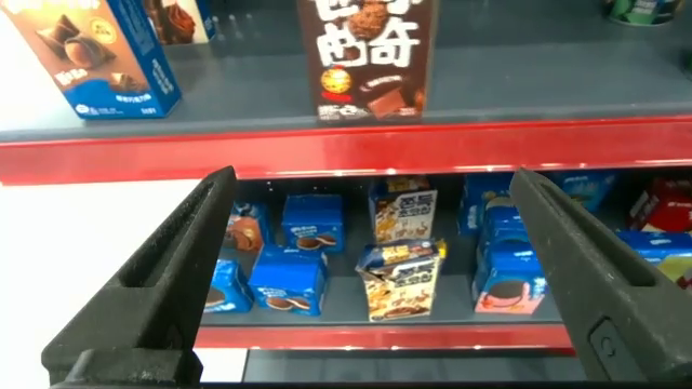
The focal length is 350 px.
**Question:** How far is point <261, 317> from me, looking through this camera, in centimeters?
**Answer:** roughly 58.3 centimeters

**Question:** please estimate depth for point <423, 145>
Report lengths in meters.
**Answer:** roughly 0.290 meters

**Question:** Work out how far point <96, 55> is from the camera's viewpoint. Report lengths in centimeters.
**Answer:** roughly 27.3 centimeters

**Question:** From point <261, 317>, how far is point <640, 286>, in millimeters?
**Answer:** roughly 574 millimeters

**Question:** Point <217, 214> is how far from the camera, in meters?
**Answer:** roughly 0.110 meters

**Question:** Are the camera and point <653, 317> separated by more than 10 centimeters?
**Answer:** no

